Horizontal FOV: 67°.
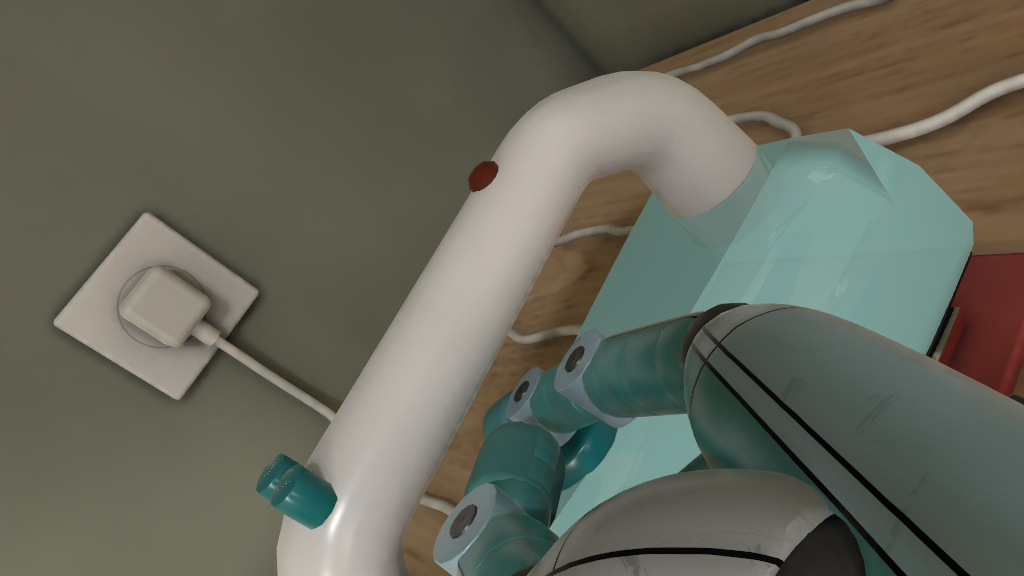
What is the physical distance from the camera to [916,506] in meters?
0.075

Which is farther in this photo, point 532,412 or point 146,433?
point 146,433

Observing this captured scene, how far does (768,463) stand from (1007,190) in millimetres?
239

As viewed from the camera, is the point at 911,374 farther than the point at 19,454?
No

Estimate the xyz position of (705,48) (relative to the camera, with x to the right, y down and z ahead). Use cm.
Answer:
(13.8, -17.1, 55.2)

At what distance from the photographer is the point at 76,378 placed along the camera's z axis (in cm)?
45.4

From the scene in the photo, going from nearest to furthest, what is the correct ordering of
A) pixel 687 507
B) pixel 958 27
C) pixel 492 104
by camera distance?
pixel 687 507 < pixel 958 27 < pixel 492 104

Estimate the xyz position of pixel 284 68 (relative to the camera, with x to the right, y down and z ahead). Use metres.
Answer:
(-0.153, -0.148, 0.520)

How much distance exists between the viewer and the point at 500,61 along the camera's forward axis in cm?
60.6

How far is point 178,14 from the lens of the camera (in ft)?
1.598

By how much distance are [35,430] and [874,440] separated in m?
0.480

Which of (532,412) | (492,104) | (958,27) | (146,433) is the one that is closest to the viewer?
(532,412)

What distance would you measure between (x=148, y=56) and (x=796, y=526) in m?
0.499

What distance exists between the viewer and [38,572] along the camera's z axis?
443mm

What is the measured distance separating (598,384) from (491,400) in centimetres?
28.8

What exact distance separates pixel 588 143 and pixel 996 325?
0.141 m

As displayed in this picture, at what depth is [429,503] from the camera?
42.6 centimetres

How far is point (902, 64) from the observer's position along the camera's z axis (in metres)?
0.371

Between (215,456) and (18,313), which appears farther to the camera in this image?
(215,456)

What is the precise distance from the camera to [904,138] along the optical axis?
0.313 meters

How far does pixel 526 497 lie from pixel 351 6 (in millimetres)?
465

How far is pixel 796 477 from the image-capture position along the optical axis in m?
0.092

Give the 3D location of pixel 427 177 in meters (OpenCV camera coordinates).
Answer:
(-0.063, -0.082, 0.572)
